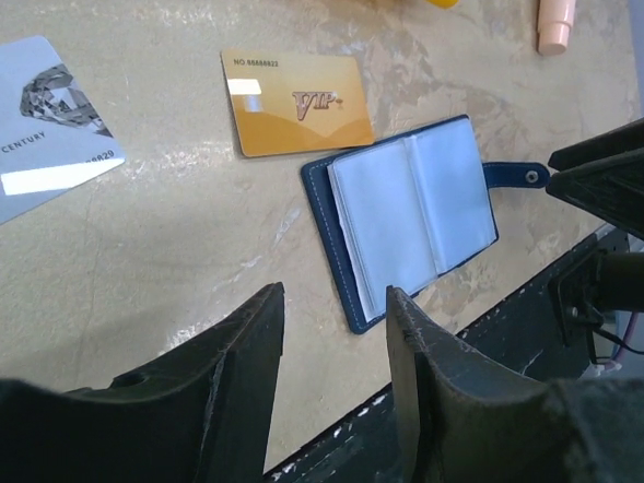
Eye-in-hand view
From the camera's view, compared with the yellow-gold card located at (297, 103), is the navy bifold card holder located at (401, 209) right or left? Right.
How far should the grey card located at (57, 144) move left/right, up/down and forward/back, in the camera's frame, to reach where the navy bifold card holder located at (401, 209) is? Right 5.6 inches / down 0.8 inches / forward 4.2 inches.
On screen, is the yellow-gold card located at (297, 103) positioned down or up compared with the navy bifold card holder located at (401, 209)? Up.
